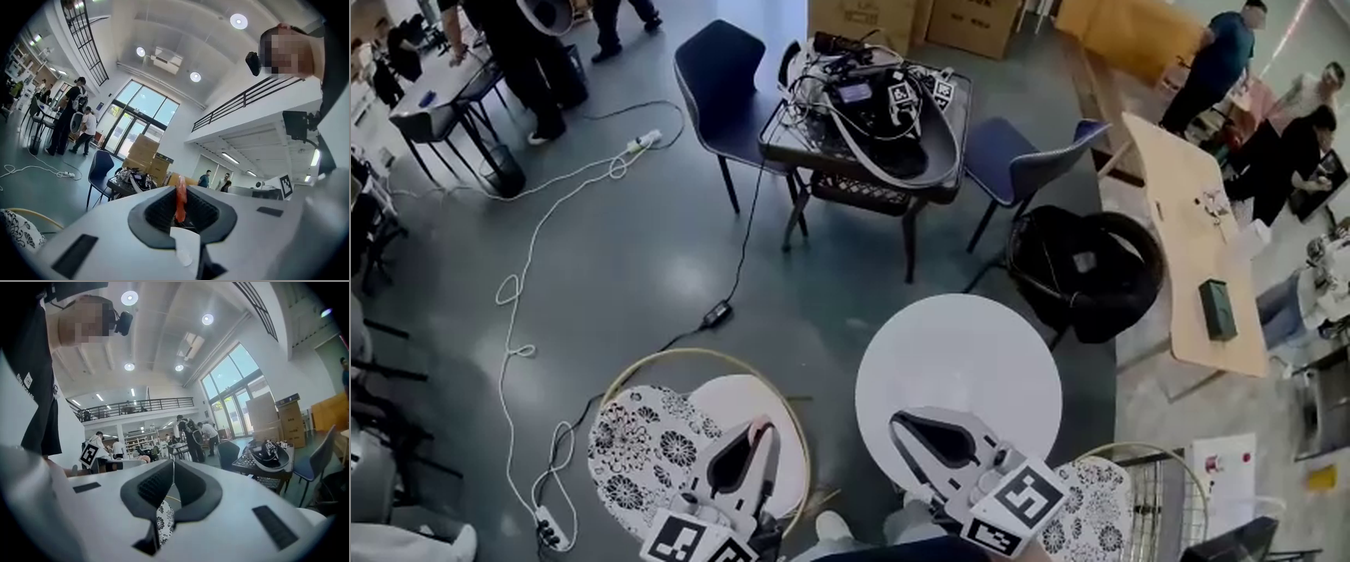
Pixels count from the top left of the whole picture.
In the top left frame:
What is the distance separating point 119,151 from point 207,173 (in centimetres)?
411.2

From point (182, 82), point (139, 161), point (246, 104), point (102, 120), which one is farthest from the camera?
point (182, 82)

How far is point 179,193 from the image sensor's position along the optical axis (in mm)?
90

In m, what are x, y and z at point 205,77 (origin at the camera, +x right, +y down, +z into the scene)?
(1.508, -3.134, 3.581)

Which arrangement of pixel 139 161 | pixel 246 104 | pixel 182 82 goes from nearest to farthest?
pixel 246 104 → pixel 139 161 → pixel 182 82

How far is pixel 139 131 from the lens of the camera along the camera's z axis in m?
4.035

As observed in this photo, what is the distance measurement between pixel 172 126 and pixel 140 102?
7.052 feet

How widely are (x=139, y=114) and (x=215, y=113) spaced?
352.1 cm

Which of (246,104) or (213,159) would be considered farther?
(213,159)

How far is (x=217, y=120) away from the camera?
91.69 inches

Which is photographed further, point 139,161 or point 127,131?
point 127,131

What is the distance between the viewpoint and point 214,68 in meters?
2.981

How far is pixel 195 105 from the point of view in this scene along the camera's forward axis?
4685mm

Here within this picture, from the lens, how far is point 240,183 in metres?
4.263

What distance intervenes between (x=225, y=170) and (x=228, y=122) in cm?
414.3

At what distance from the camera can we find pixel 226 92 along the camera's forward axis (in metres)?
3.037

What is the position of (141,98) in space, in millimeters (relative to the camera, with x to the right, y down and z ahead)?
(-1797, -2262, 4243)

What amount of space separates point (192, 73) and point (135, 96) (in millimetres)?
3092

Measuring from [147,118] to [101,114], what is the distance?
7.705 ft

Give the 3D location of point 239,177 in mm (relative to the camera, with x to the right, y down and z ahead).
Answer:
(4340, 2491, 4525)

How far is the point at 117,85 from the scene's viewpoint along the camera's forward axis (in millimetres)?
3687

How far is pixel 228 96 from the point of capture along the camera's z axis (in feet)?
8.857
